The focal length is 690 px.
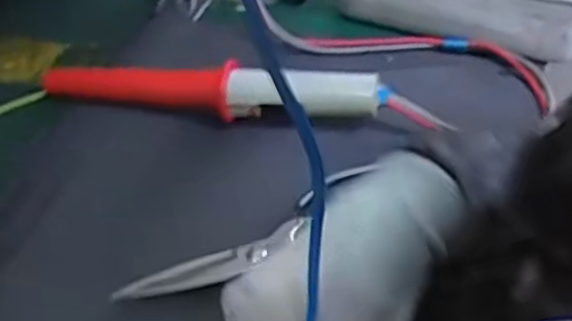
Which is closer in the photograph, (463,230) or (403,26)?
(463,230)

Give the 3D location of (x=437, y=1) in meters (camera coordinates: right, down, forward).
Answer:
(0.119, -0.125, 0.540)

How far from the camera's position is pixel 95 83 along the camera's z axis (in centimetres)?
51.1

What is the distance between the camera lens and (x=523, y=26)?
52.1cm

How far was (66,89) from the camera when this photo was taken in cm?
52.3

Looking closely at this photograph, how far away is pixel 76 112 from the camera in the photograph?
519 millimetres

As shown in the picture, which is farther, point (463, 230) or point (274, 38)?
point (274, 38)

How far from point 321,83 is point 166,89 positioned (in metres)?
0.113

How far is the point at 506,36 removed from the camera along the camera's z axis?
53.1 cm

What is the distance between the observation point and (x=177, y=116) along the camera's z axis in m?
0.502

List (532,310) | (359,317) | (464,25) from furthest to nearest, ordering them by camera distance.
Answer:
(464,25) → (532,310) → (359,317)

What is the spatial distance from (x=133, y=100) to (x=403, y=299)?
0.300 meters

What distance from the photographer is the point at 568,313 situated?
349mm

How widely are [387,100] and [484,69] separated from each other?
0.113 meters

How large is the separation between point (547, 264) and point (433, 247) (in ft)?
0.211

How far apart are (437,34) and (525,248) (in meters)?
0.302

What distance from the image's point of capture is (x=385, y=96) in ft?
1.540

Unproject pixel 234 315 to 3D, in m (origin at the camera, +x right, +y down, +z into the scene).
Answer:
(-0.021, 0.064, 0.284)

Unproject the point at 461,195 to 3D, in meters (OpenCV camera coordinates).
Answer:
(0.073, 0.015, 0.285)

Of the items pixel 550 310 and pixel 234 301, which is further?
pixel 550 310

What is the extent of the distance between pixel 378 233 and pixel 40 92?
1.154 feet

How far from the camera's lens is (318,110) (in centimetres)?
47.3

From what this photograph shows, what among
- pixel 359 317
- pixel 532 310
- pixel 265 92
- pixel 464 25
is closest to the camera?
pixel 359 317
